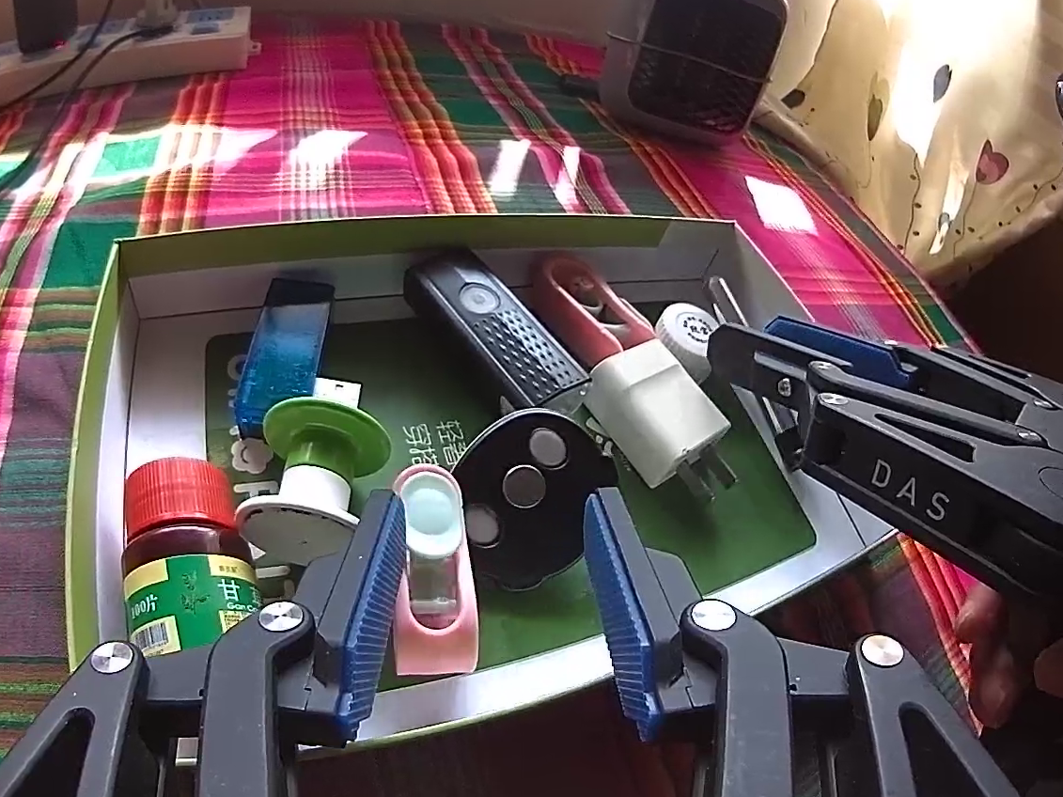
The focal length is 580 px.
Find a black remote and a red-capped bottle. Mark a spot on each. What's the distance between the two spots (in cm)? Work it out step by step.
Black remote: pixel (492, 338), depth ≈ 17.2 cm
Red-capped bottle: pixel (178, 545), depth ≈ 10.2 cm
Gap across the image ≈ 7.8 cm
Depth gap = 17.2 - 10.2 = 7.0 cm
Total distance = √(gap across the image² + depth gap²) = √(7.8² + 7.0²) = 10.5 cm
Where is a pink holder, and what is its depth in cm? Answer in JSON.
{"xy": [436, 569], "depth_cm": 12.3}
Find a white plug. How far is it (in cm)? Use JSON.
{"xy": [657, 404], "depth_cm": 17.2}
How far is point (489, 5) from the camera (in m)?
0.449
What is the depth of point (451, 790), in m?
0.108
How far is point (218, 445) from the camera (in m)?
0.152
